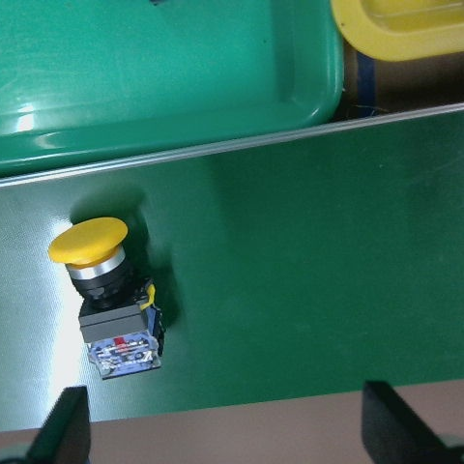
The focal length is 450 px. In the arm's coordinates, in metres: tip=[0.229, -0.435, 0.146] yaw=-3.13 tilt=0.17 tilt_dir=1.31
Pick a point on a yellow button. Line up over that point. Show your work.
Yellow button: at (89, 242)
Where the gripper would land: (218, 296)
Gap right in the image ≈ -0.059 m
Gap up in the image ≈ 0.041 m
Image right, in the arm's axes = (cos(yaw), sin(yaw)) = (cos(-3.13), sin(-3.13)) = (-1.000, -0.012)
Image up, in the arm's axes = (-sin(yaw), cos(yaw)) = (0.012, -1.000)
Move = gap right * image right + gap up * image up = -0.059 * (-1.000, -0.012) + 0.041 * (0.012, -1.000) = (0.059, -0.040) m
Goal = tip + move = (0.229, -0.435) + (0.059, -0.040) = (0.288, -0.475) m
Length of the move = sqrt(0.059^2 + (-0.040)^2) = 0.071 m
Lined up before the move (within 0.02 m)? 0.071 >= 0.02, so no
